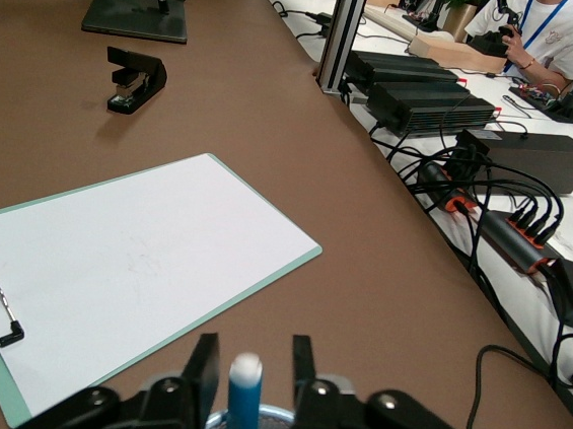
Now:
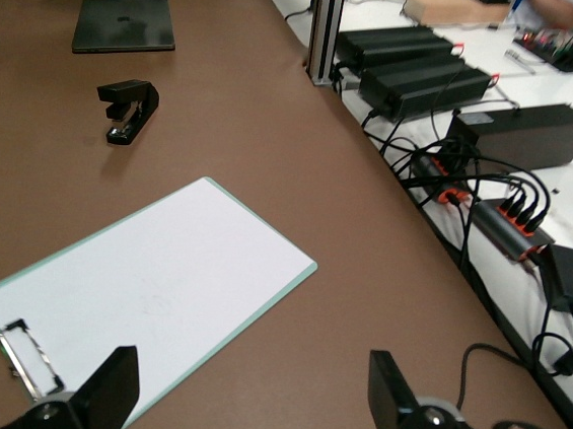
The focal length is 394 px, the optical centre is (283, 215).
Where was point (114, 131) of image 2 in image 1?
[116, 98]
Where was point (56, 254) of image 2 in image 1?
[35, 200]
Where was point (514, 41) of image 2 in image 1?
[510, 89]
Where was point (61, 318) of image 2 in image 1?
[31, 264]
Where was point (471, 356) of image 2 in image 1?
[485, 357]
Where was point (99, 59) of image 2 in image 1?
[109, 39]
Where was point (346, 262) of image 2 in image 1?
[352, 250]
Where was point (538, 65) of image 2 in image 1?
[533, 111]
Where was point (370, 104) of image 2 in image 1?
[377, 118]
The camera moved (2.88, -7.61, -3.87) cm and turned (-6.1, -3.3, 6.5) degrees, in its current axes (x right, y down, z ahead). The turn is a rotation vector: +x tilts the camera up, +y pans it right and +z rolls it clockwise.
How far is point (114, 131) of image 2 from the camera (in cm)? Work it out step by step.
Match in image 1: (116, 98)
Lens distortion: small
Without the rotation = (116, 98) rotated by (6.1, 3.3, -6.5) degrees = (122, 73)
Shift in y = 73 - 131 = -58 px
Pixels from centre = 73 - 215 = -142 px
Depth = (focal length × move down - pixels from centre × move ahead) / shift = (394 × (-7.61) - (-142) × (-3.87)) / (-58) = (-2998.34 - 549.54) / (-58) = -3547.88 / (-58) = 61.2 cm
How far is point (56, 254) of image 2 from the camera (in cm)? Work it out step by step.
Match in image 1: (35, 200)
Lens distortion: small
Without the rotation = (35, 200) rotated by (6.1, 3.3, -6.5) degrees = (62, 185)
Shift in y = 185 - 254 = -69 px
Pixels from centre = 185 - 215 = -30 px
Depth = (focal length × move down - pixels from centre × move ahead) / shift = (394 × (-7.61) - (-30) × (-3.87)) / (-69) = (-2998.34 - 116.1) / (-69) = -3114.44 / (-69) = 45.1 cm
